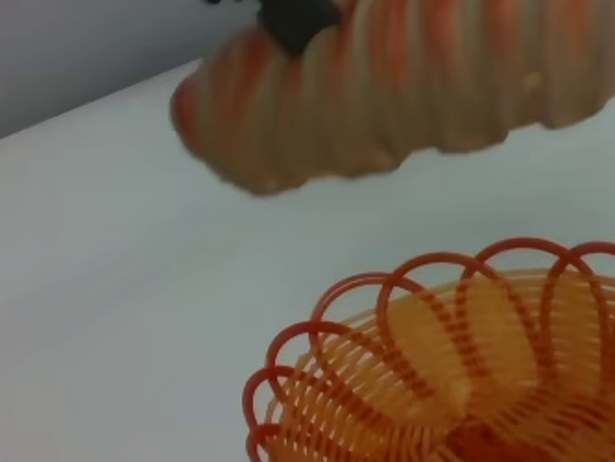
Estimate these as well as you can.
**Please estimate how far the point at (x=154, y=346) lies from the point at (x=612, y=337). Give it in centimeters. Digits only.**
22.9

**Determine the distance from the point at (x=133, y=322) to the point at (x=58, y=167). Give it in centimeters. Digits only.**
27.7

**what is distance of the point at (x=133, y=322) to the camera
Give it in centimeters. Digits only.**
55.6

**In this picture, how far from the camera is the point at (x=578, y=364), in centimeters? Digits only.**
39.4

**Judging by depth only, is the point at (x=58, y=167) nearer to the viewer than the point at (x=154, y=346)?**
no

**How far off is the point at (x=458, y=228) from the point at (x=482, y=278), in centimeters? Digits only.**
12.8

